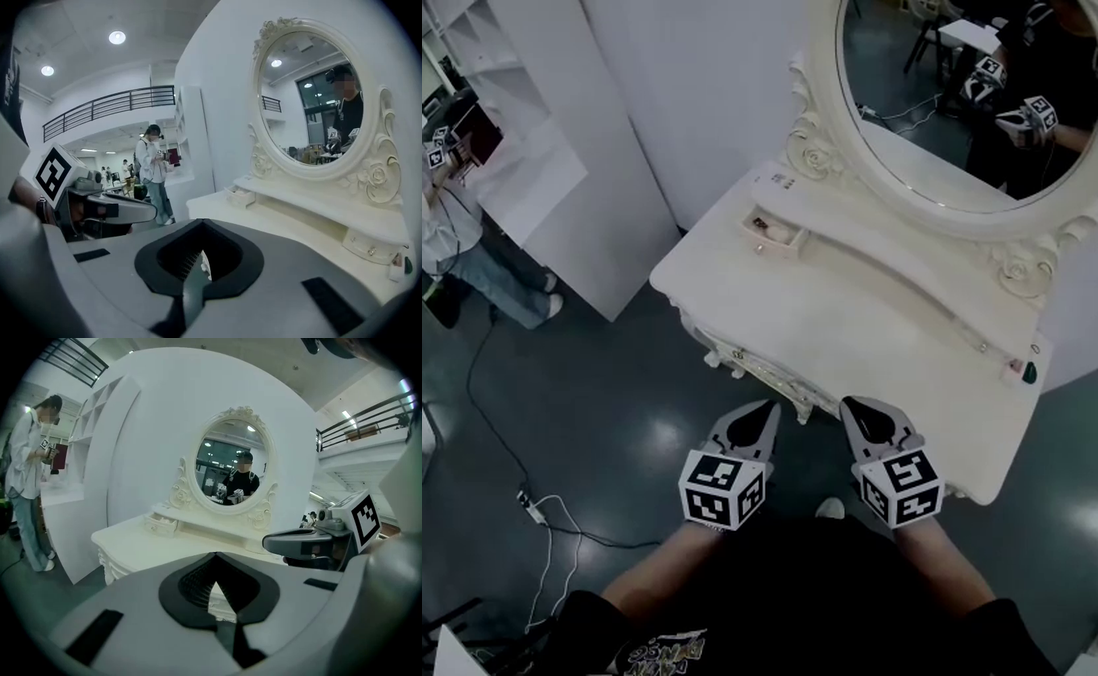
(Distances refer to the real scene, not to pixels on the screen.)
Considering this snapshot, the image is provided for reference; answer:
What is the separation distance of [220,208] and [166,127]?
3715 millimetres

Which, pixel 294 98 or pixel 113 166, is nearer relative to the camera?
pixel 294 98

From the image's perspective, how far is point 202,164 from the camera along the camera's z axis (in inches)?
49.33

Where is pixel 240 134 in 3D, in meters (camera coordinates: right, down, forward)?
(0.206, -0.236, 0.699)

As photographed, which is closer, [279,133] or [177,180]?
[279,133]

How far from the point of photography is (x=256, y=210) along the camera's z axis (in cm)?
44.7

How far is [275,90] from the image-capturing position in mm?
398

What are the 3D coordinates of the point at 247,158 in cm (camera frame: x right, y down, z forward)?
(24.6, -7.0, 68.8)

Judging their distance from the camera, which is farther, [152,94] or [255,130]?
[152,94]

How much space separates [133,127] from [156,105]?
1060mm

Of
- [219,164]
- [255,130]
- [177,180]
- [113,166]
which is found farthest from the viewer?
[113,166]

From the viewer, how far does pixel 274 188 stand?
43.5 centimetres

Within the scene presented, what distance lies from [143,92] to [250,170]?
4160 millimetres

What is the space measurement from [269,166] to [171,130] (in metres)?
3.71

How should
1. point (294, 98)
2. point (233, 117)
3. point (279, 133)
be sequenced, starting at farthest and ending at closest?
1. point (233, 117)
2. point (279, 133)
3. point (294, 98)

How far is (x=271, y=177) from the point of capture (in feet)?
1.66

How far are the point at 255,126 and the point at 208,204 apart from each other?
50.5 cm

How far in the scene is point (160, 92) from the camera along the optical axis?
2.92m

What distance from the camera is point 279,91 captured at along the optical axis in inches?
15.18

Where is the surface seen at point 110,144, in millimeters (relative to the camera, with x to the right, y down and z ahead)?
(-4112, -1015, 3237)

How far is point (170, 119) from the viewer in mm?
3056

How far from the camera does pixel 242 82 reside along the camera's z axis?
1.773 ft

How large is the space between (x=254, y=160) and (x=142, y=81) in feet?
14.63
